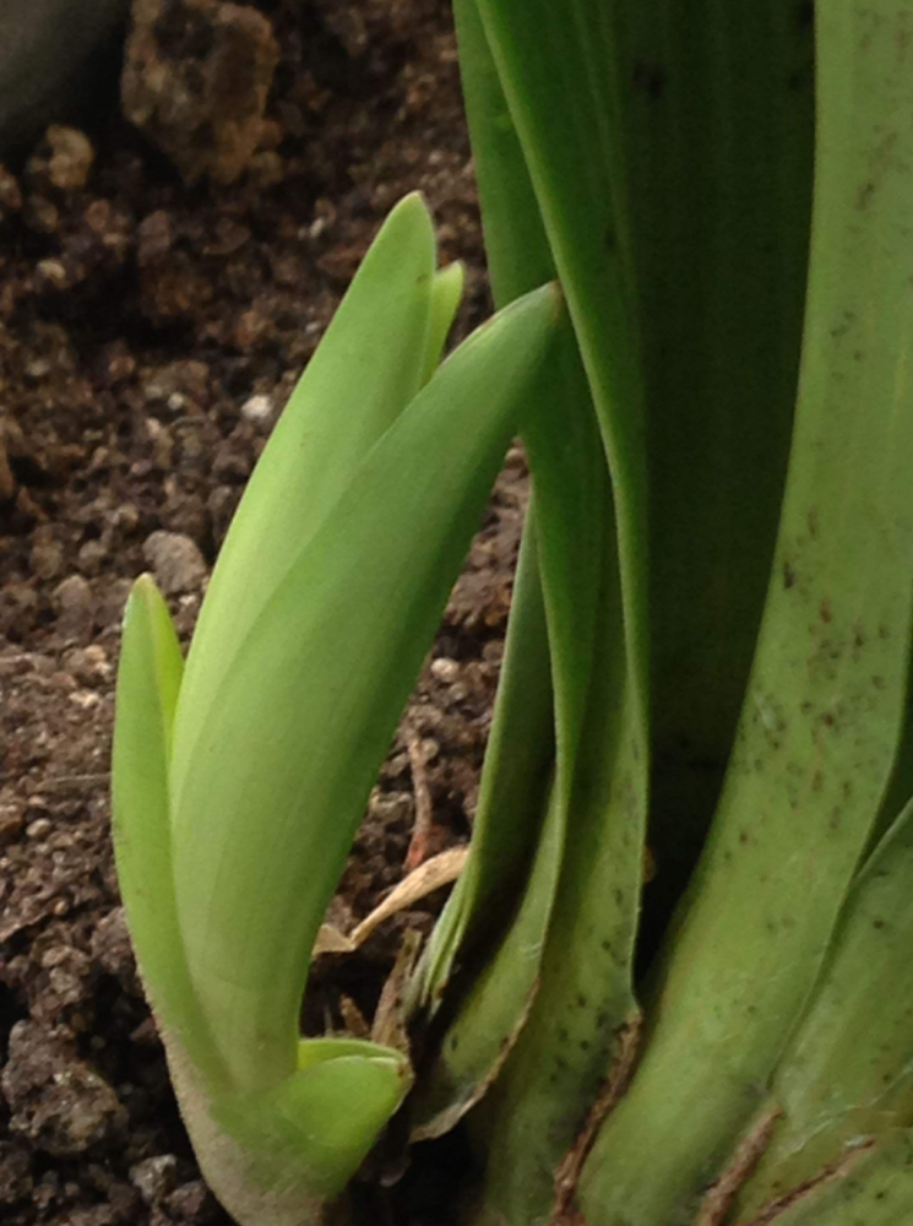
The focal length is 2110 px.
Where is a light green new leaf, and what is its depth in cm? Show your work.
Position in the image: (152, 818)
Endpoints: (134, 586), (207, 1075)
Size in pixels = √((207 − 134)² + (1075 − 586)²) = 494 px
Actual size ≈ 4.7 cm
Depth = focal length × actual size ÷ size in pixels = 2110 × 4.7 ÷ 494 = 20.1 cm
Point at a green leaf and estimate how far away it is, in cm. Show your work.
Position in the image: (331, 693)
Endpoints: (202, 1005), (545, 288)
Size in pixels = √((545 − 202)² + (1005 − 288)²) = 795 px
Actual size ≈ 6.9 cm
Depth = focal length × actual size ÷ size in pixels = 2110 × 6.9 ÷ 795 = 18.3 cm
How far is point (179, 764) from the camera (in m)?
0.20
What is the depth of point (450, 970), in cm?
22.9
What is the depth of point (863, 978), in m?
0.19
